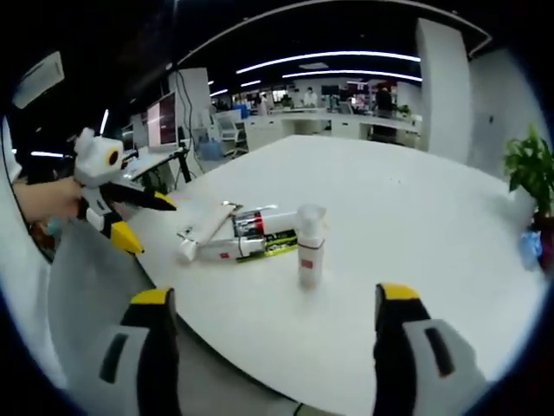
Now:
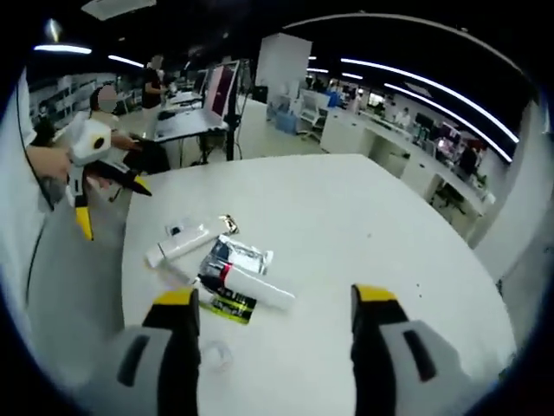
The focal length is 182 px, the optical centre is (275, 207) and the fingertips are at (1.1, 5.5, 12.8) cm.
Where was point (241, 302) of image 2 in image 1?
[283, 236]
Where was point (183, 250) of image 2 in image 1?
[209, 232]
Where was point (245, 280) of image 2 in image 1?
[278, 219]
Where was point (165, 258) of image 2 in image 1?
[199, 242]
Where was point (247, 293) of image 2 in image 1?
[283, 229]
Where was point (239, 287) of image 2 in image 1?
[275, 227]
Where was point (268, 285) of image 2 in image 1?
[295, 212]
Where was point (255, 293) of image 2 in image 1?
[290, 225]
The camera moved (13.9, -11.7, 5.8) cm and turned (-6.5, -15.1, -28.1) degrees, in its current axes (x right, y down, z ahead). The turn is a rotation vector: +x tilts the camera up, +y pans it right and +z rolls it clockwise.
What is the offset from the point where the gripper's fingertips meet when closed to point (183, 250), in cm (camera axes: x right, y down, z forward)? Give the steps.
In image 1: (209, 232)
Lens distortion: too large to triangulate
Depth ≈ 31.5 cm
Right of the camera ≈ -18.0 cm
Down from the camera ≈ 8.3 cm
Offset = (right, down, depth) − fingertips = (-18.0, 8.3, 31.5) − (1.1, 5.5, 12.8) = (-19.1, 2.8, 18.7) cm
Between the fingers? no
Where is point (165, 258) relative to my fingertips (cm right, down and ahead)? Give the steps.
In image 1: (199, 242)
Lens distortion: too large to triangulate
Depth ≈ 28.0 cm
Right of the camera ≈ -20.1 cm
Down from the camera ≈ 9.4 cm
Offset = (right, down, depth) − fingertips = (-20.1, 9.4, 28.0) − (1.1, 5.5, 12.8) = (-21.2, 3.9, 15.2) cm
Between the fingers? no
